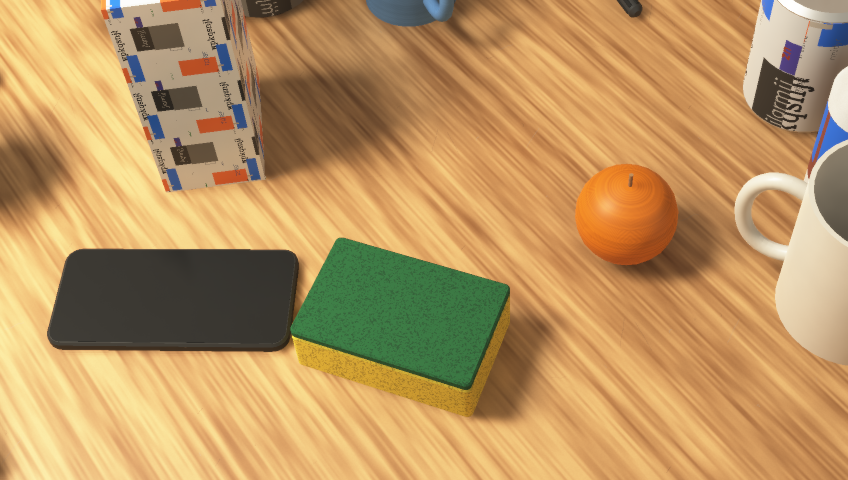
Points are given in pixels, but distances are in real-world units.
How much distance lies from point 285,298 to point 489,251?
13.4 centimetres

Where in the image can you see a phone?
(175, 300)

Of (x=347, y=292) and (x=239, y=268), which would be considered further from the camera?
(x=239, y=268)

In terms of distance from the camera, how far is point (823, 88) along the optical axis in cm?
81.2

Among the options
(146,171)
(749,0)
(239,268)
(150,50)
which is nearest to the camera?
(150,50)

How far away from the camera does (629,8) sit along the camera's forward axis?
3.011 ft

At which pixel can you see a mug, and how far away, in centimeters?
[809,253], 70.1 centimeters

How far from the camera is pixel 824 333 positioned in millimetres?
732

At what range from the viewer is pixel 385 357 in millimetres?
722

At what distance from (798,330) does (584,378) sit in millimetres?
130

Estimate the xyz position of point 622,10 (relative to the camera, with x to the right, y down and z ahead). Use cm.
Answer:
(14.7, -16.9, 93.0)

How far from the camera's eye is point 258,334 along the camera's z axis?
77.2cm

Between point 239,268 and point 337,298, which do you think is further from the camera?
point 239,268

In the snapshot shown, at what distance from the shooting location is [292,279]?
795mm

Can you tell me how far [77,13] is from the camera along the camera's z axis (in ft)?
3.151

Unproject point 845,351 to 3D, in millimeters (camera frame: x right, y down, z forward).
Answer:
(246, 65, 735)

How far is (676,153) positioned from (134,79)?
35.8cm

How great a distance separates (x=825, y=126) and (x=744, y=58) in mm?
142

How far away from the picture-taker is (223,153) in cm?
82.6
